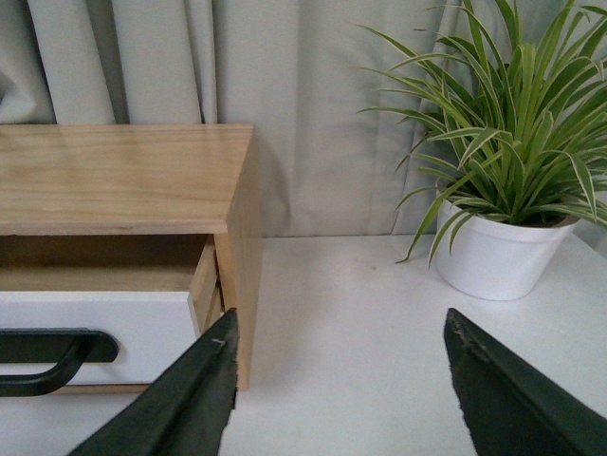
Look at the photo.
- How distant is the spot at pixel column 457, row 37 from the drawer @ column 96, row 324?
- 0.493 m.
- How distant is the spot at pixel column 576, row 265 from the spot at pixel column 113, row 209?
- 0.654 m.
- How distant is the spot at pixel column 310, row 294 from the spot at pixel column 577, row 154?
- 0.353 m.
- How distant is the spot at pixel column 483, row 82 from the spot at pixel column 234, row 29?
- 0.308 m.
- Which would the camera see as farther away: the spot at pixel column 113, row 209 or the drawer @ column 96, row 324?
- The spot at pixel column 113, row 209.
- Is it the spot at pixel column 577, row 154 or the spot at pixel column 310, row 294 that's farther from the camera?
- The spot at pixel column 310, row 294.
